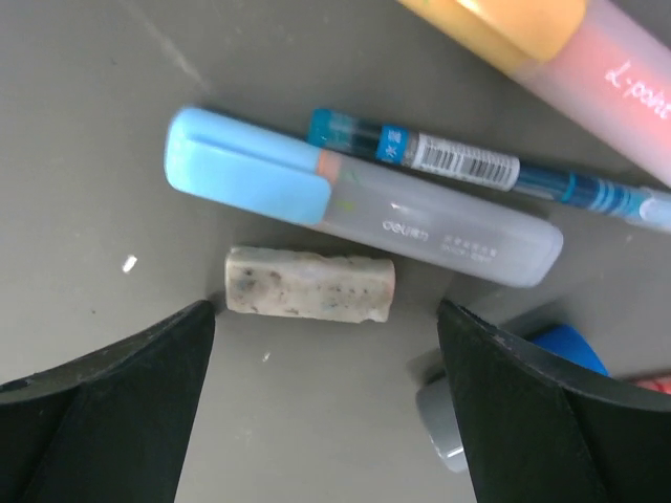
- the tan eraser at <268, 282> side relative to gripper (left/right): left
